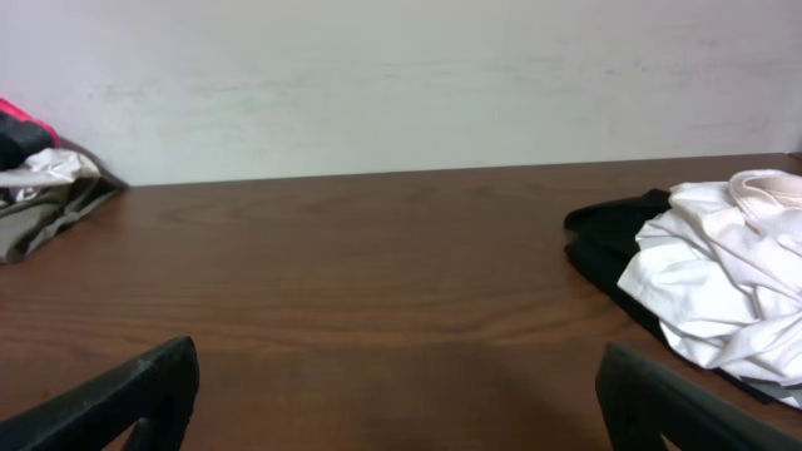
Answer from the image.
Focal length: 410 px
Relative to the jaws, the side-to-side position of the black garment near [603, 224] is 19.4 cm to the right.
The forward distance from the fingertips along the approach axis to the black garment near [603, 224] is 28.0 cm.
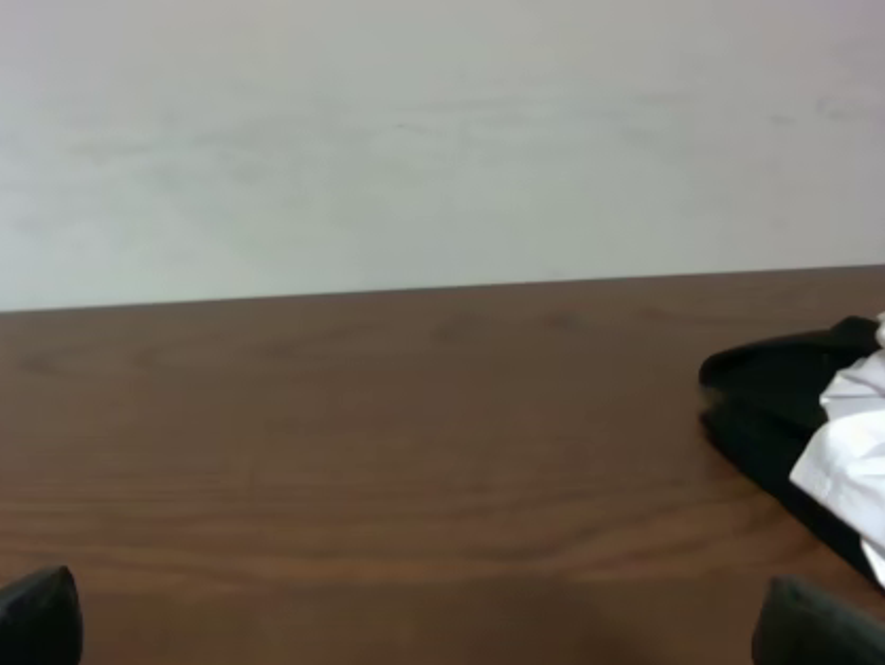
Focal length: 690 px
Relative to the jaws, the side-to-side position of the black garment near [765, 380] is 19.3 cm to the right.
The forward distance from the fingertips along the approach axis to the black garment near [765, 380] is 27.7 cm.
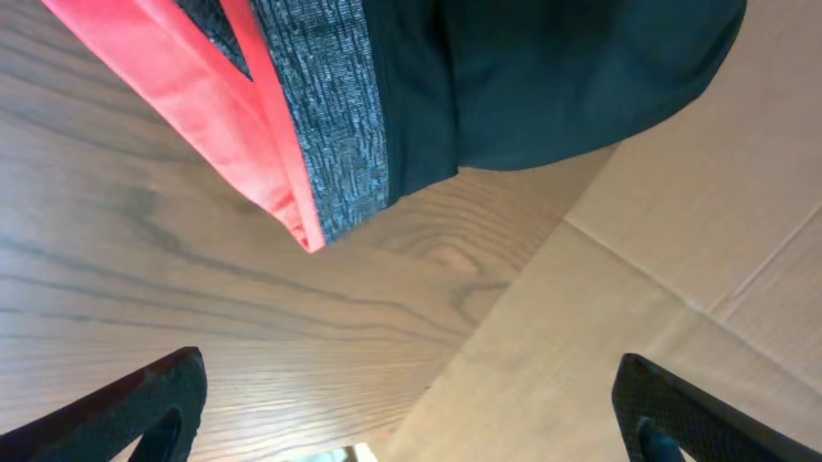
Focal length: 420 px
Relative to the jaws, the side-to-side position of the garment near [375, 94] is 1.3 cm to the left.
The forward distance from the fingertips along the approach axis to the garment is 10.1 cm.
